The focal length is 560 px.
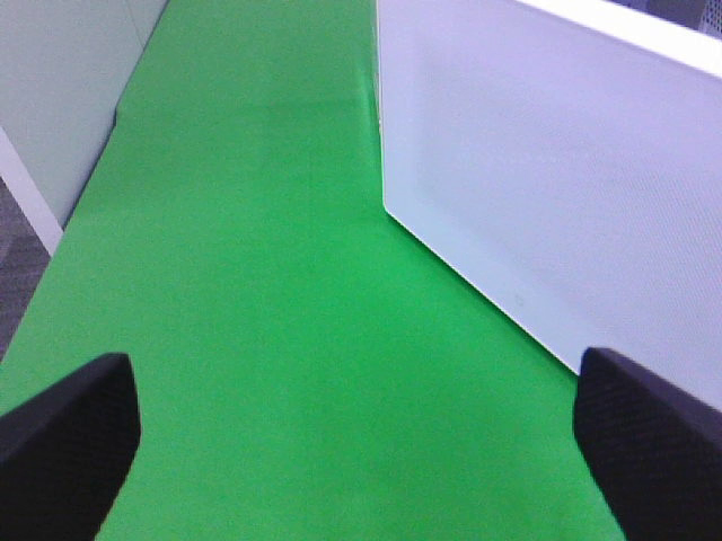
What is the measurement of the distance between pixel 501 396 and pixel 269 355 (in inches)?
7.45

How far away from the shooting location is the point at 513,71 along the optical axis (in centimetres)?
35.2

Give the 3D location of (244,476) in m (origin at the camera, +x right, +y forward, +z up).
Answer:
(-0.080, 0.391, -0.161)

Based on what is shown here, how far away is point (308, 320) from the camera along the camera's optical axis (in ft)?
1.611

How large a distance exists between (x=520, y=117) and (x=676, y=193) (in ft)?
0.360

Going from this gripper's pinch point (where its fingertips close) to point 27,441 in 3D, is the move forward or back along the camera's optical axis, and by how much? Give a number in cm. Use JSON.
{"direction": "back", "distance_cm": 3.8}

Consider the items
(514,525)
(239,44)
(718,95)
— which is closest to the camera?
(718,95)

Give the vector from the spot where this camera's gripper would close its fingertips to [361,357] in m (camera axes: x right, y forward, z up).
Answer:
(0.002, 0.337, -0.060)

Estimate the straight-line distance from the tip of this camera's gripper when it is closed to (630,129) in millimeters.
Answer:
248

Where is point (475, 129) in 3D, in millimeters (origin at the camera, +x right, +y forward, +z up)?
(85, 409, 86)

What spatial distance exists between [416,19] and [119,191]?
16.44 inches

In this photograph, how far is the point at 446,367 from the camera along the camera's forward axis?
1.461ft

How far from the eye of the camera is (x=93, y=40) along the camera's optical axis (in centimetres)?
74.7

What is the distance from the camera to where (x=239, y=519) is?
0.369 metres

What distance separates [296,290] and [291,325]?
0.042m

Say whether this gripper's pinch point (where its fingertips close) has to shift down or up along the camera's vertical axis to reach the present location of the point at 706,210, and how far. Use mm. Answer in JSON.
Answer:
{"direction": "up", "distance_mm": 50}

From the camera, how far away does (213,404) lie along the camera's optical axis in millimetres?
435

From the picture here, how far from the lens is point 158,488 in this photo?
1.275 ft

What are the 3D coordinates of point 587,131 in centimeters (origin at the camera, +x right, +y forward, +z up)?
(13.2, 32.4, 6.6)

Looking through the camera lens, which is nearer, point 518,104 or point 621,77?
point 621,77

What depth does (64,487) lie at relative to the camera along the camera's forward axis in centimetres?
9.3

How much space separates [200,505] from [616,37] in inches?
14.92

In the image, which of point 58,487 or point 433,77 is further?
point 433,77

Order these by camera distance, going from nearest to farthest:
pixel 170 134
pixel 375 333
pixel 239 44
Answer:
pixel 375 333 < pixel 170 134 < pixel 239 44

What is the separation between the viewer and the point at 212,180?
657 mm

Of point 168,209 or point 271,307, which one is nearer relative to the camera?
point 271,307

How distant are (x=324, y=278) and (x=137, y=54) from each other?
596 mm
